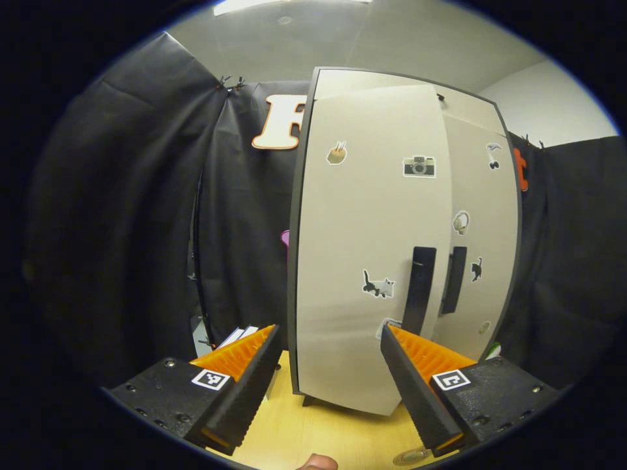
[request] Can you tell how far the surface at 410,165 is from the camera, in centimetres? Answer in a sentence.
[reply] The distance between the lens and the surface at 410,165 is 26.5 cm.
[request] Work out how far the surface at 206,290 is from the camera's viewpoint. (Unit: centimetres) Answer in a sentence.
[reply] Relative to the camera, the surface at 206,290 sits at a depth of 70.6 cm.
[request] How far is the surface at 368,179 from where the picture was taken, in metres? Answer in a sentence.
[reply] Seen from the camera, the surface at 368,179 lies at a depth of 0.303 m.
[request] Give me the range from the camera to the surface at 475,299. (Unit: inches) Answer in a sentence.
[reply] In camera coordinates, the surface at 475,299 has a depth of 11.9 in.
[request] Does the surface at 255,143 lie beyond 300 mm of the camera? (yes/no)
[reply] yes
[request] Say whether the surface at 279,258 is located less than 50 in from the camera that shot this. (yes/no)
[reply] yes
